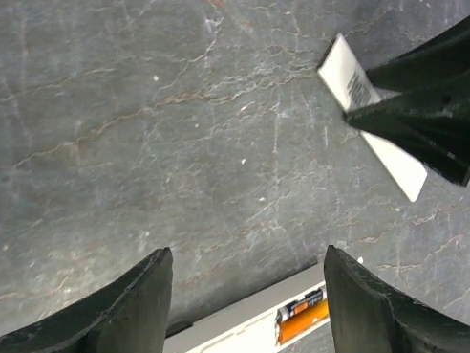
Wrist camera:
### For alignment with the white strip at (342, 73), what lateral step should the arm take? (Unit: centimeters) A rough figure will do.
Right by 6cm

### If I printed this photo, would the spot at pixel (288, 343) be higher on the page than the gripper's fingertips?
No

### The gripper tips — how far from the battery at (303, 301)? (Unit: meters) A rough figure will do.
0.10m

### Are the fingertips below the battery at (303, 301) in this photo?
No

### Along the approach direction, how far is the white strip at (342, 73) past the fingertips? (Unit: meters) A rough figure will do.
0.15m

